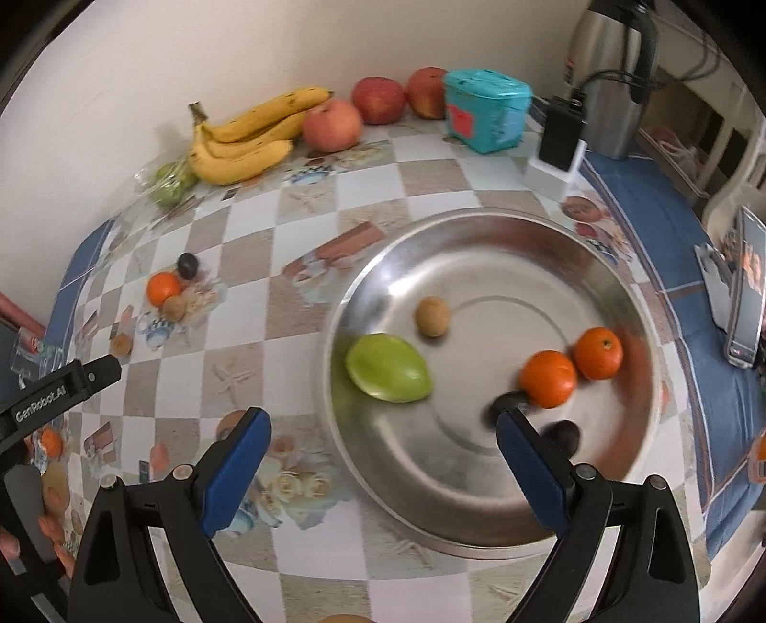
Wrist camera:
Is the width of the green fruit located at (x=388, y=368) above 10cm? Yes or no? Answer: No
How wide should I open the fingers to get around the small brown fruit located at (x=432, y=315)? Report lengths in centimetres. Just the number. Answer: 2.4
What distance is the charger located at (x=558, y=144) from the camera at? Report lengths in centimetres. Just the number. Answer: 19.5
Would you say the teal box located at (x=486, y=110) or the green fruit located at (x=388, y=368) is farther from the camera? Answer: teal box
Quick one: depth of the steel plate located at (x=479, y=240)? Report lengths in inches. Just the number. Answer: 8.4
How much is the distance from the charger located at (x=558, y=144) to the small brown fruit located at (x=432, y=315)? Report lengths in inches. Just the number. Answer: 8.2
